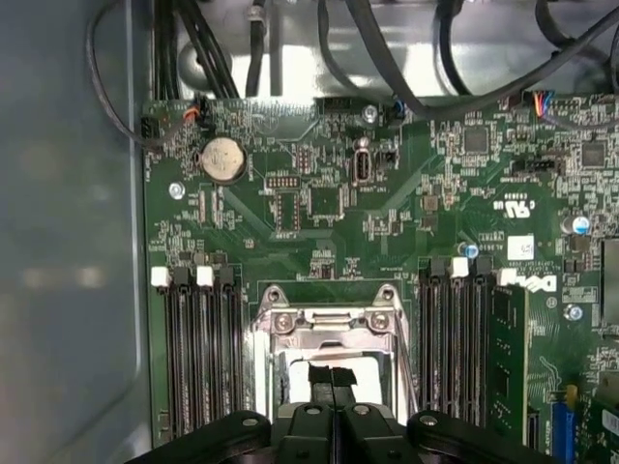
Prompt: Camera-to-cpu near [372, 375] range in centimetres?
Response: 18.4 cm

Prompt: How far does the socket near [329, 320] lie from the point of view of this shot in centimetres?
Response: 18.6 cm

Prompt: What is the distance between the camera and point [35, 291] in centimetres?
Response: 11.6 cm

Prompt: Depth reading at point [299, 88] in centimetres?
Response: 20.1 cm

